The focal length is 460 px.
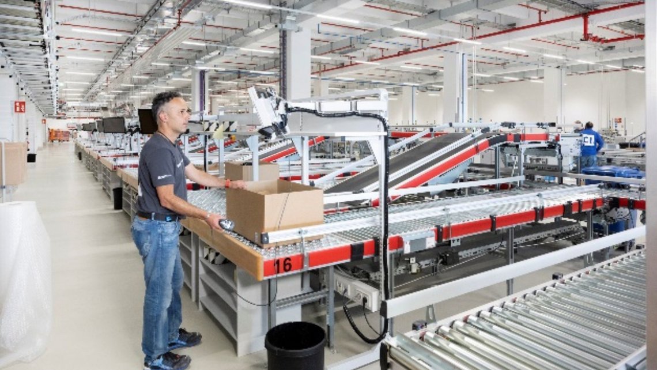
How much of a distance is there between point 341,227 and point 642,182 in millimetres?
3176

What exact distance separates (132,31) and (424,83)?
13.2 m

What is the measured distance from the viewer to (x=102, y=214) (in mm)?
8180

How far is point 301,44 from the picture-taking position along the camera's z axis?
1040 cm

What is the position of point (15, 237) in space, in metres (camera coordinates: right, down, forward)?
(-2.24, 0.38, 3.28)

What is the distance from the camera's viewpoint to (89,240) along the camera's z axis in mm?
6277

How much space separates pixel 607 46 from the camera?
46.5ft

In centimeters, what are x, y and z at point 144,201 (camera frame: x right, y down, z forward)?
(-108, 10, 270)

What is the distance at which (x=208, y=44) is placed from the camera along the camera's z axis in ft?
37.4

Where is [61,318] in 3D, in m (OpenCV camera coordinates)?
(-2.13, 1.07, 3.67)

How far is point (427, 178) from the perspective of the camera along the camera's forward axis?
13.7ft

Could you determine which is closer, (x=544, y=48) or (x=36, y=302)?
(x=36, y=302)

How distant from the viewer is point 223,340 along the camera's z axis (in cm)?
331

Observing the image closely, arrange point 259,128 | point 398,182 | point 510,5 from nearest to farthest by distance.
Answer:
point 259,128 < point 398,182 < point 510,5

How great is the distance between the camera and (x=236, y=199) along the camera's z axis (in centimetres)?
287

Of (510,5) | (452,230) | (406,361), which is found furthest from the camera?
(510,5)

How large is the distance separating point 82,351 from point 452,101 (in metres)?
11.5

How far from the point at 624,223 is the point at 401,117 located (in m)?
20.0

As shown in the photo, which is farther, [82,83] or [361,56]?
[82,83]

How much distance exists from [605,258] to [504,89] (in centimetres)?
1880

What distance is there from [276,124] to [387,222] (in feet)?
2.75

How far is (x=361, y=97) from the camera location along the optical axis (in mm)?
3430

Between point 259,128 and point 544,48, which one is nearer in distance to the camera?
point 259,128
